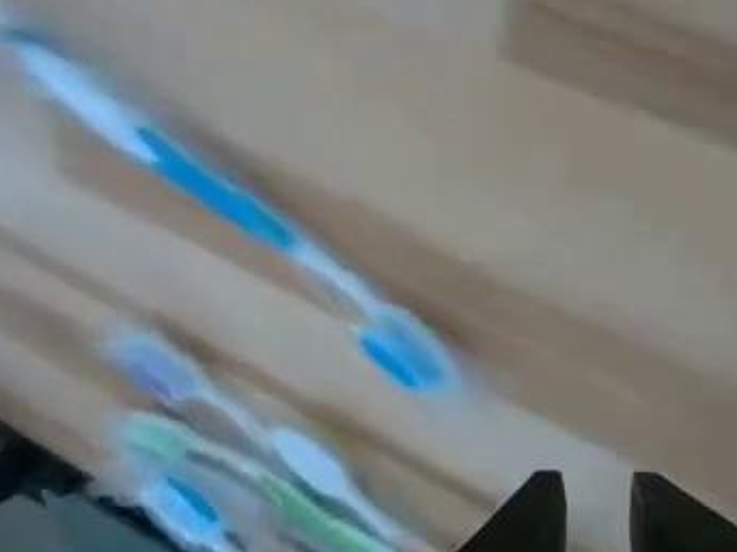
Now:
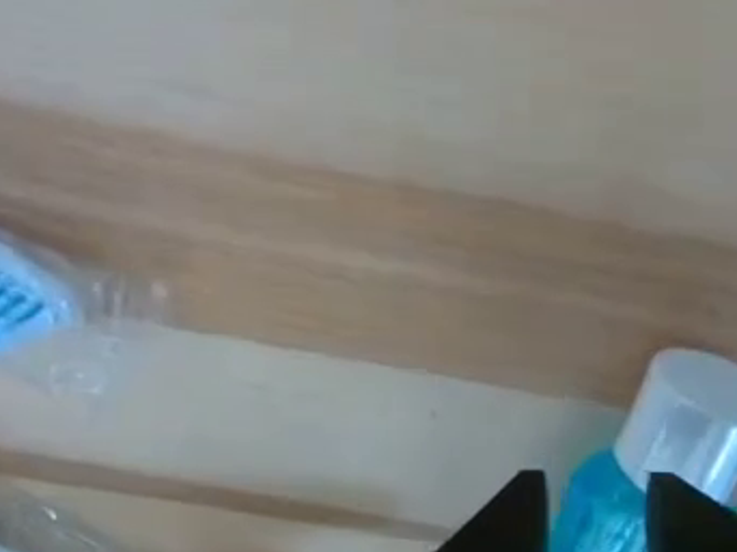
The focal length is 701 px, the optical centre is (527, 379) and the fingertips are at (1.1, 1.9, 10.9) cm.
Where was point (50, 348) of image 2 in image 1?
[442, 395]
